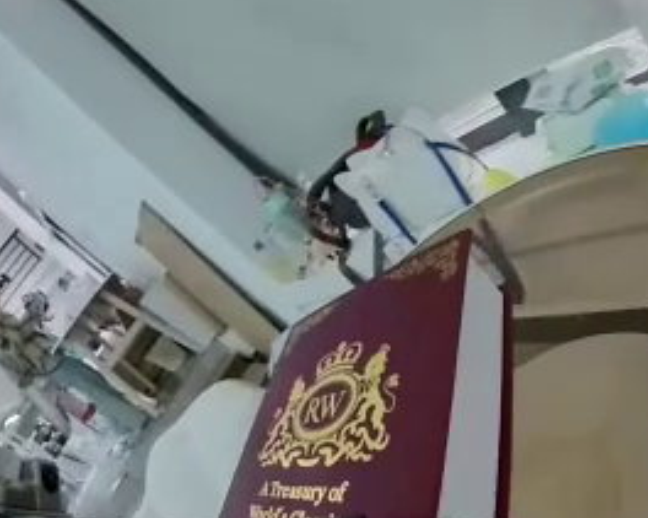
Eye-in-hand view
- Determine the additional camera distance of the spot at pixel column 519, row 229 over the spot at pixel column 568, row 416.
- 15 cm
- The spot at pixel column 580, row 182 nearer to the lens than the spot at pixel column 92, row 305?
- Yep
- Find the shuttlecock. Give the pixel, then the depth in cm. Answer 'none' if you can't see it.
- none
